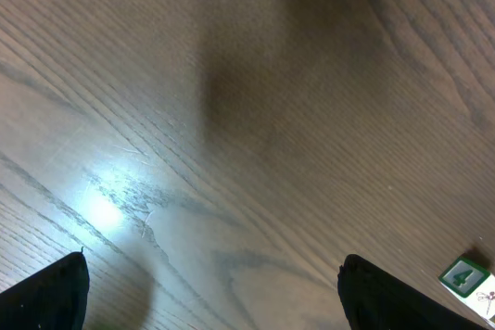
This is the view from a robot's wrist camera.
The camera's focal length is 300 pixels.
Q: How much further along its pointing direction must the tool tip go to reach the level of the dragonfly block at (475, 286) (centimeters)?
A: 10.2
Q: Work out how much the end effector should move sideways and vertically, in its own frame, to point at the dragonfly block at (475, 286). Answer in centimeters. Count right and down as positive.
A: (+21.0, +12.2)
